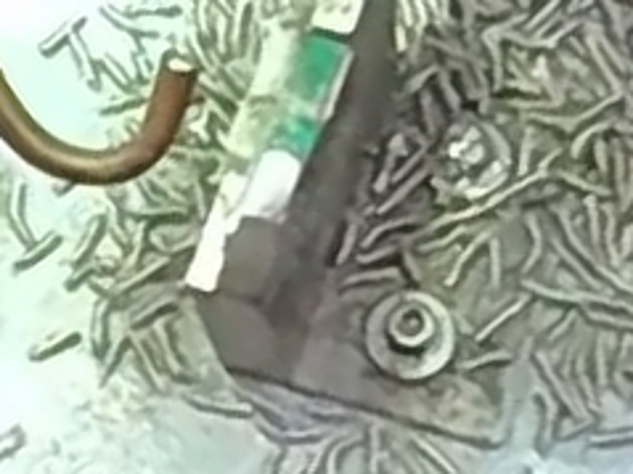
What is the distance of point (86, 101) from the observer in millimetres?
256

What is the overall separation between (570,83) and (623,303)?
34mm

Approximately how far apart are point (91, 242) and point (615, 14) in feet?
0.274

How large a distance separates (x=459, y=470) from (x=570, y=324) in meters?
0.026

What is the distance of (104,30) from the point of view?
26.0cm

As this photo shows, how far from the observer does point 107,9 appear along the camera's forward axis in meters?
0.260

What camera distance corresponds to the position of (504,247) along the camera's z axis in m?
0.241

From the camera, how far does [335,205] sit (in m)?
0.245

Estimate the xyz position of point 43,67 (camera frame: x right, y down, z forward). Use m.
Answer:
(-0.041, -0.025, 0.259)

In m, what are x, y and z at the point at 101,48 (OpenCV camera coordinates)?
(-0.032, -0.028, 0.259)

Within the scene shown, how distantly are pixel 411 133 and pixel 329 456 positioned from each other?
0.157ft

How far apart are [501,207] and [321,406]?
1.49 inches

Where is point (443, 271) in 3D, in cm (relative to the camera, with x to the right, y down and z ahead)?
(1.8, 0.5, 24.0)

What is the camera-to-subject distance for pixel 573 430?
234 millimetres

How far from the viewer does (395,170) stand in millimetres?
245

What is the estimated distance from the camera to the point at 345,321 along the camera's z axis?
238mm

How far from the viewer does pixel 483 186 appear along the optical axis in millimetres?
243

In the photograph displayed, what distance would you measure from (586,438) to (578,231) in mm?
29
